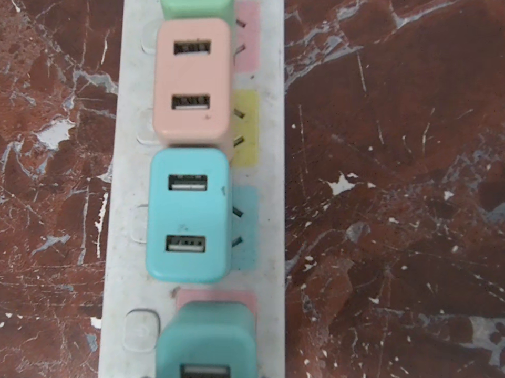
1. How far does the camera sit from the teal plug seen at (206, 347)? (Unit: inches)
It's 3.4 in away.
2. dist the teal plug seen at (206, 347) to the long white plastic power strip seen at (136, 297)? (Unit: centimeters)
I'd say 7.5 cm.
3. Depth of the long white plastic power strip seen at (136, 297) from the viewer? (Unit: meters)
Roughly 0.154 m from the viewpoint.
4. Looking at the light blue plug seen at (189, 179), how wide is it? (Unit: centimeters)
About 2.6 cm.
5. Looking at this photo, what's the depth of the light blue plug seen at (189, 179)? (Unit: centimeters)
I'd say 11.7 cm.
